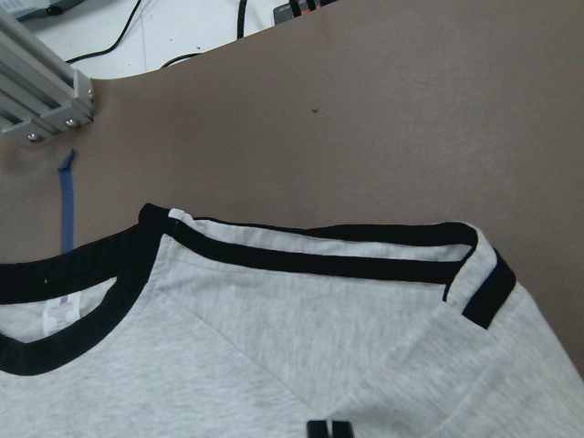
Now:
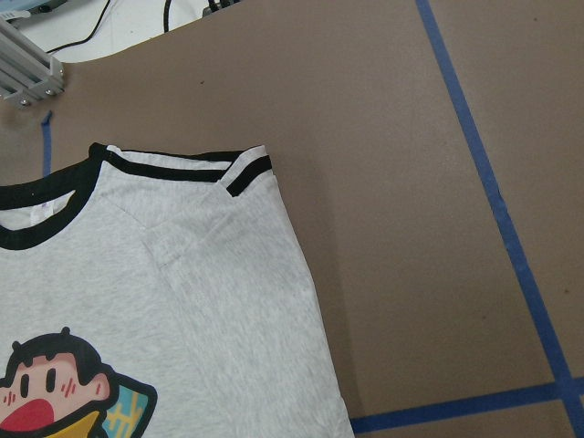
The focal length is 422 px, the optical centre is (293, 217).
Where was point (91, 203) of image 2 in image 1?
[144, 303]
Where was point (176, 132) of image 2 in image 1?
[279, 189]
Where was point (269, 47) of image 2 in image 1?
[424, 58]
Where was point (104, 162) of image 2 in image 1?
[165, 237]
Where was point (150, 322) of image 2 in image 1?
out of view
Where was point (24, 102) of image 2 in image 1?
[32, 137]
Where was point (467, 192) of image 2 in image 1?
out of view
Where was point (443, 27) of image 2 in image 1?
out of view
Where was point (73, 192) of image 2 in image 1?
[112, 281]
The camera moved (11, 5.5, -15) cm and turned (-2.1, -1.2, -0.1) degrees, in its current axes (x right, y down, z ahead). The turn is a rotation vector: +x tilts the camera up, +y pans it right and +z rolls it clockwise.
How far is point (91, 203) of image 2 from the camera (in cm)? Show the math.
In image 1: (144, 303)
Lens distortion: small
With the camera's turn undone = (144, 303) rotated by (2.1, 1.2, 0.1) degrees = (155, 286)
Shift in y = 286 - 203 = 83 px
Pixels from centre = 286 - 217 = 69 px
Depth = (focal length * move down - pixels from centre * move ahead) / shift = (422 * 5.5 - 69 * (-15)) / 83 = (2321 - (-1035)) / 83 = 3356 / 83 = 40.4 cm
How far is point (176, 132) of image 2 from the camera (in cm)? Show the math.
In image 1: (279, 189)
Lens distortion: small
With the camera's turn undone = (279, 189) rotated by (2.1, 1.2, 0.1) degrees = (288, 173)
Shift in x = 288 - 176 = 112 px
Pixels from centre = 288 - 293 = -5 px
Depth = (focal length * move right - pixels from centre * move ahead) / shift = (422 * 11 - (-5) * (-15)) / 112 = (4642 - 75) / 112 = 4567 / 112 = 40.8 cm
